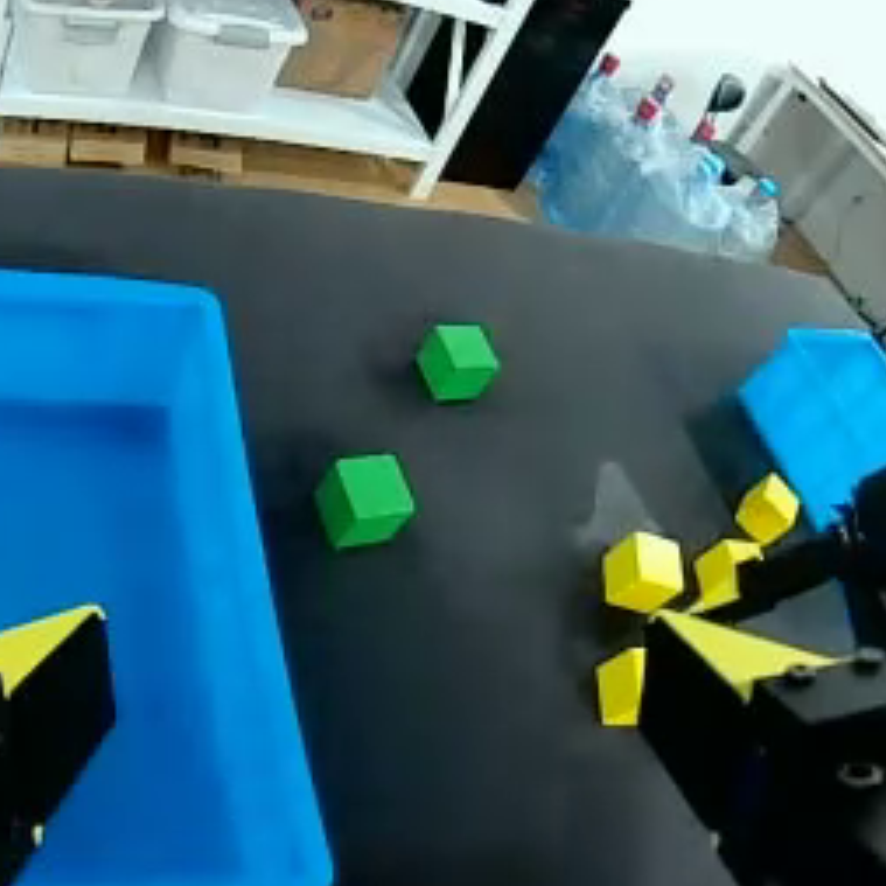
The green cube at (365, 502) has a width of 1.6 inches.
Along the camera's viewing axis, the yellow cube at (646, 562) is 13.6 inches out.
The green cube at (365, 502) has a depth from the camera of 12.3 inches.
